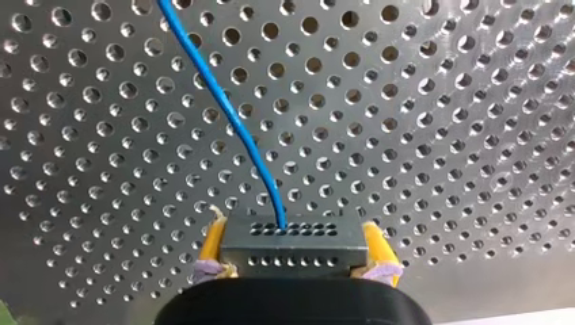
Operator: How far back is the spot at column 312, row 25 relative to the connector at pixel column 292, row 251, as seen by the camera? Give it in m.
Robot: Looks like 0.094 m.
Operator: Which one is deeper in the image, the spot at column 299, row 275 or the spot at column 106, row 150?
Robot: the spot at column 106, row 150
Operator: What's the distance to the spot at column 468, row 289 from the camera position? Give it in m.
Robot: Looks like 0.307 m.
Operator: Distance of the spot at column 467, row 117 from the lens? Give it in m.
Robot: About 0.236 m.
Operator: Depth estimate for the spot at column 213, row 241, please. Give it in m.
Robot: I'd estimate 0.122 m.
